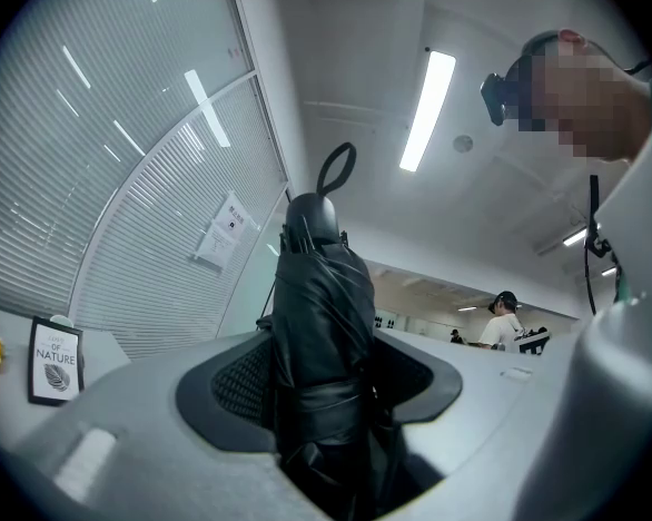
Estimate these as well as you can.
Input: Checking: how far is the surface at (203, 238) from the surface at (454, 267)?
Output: about 329 cm
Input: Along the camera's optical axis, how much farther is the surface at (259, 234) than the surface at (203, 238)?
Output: about 62 cm
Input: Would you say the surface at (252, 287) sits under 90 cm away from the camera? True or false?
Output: false
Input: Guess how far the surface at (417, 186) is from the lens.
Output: about 260 cm
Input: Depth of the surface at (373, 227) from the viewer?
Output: about 275 cm
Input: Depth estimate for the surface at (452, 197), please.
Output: about 250 cm
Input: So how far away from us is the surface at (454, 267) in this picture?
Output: about 243 cm
